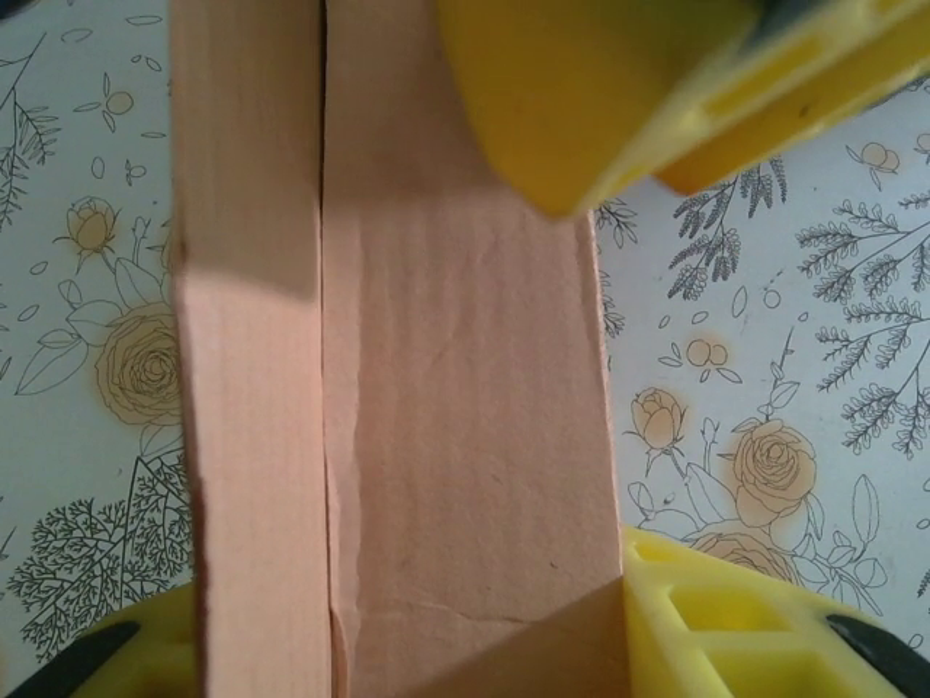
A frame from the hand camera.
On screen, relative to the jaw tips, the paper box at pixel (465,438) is higher.
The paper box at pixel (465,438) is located 3 cm from the end effector's fingertips.
